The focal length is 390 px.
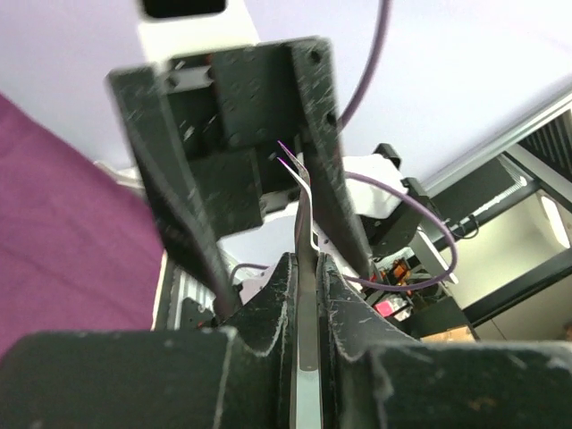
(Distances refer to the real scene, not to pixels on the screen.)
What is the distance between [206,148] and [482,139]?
2.668ft

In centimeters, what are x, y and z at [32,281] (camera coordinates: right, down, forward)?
(-31.1, 8.3, 48.9)

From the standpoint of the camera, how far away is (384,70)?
0.729m

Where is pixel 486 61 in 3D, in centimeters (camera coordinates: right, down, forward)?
(40.1, -30.6, 74.4)

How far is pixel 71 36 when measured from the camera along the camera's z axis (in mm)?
638

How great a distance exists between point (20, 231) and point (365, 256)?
510 mm

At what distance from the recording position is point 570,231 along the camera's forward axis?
411.4cm

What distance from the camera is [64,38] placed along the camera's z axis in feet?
2.095

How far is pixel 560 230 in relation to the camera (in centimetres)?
416.7

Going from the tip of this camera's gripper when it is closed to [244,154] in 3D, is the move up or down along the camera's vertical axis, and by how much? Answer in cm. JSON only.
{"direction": "up", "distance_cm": 5.3}

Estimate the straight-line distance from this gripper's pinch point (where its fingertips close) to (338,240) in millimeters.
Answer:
44

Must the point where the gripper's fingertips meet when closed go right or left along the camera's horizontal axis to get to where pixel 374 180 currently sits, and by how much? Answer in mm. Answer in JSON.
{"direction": "right", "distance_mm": 87}

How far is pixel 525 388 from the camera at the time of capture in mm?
30

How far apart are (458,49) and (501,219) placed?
15.570ft

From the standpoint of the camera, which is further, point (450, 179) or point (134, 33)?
point (450, 179)

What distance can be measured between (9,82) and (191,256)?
0.666m

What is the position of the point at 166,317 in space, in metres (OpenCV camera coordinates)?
(-0.195, 0.170, 0.646)

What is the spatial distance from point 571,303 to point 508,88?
4.003 m

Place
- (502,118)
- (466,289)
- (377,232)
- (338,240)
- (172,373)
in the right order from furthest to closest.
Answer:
(466,289), (502,118), (377,232), (338,240), (172,373)

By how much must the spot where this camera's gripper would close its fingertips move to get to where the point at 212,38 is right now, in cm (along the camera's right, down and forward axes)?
(-4.9, -11.5, 6.4)

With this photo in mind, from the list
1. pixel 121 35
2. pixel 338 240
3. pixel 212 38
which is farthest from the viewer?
pixel 121 35

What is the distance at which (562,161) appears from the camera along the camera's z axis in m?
4.113

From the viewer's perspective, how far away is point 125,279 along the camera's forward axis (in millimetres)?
619

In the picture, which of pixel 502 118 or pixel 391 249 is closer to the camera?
pixel 391 249

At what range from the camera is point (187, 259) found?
0.198 meters

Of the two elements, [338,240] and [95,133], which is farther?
[95,133]

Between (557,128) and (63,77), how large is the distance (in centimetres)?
462.3
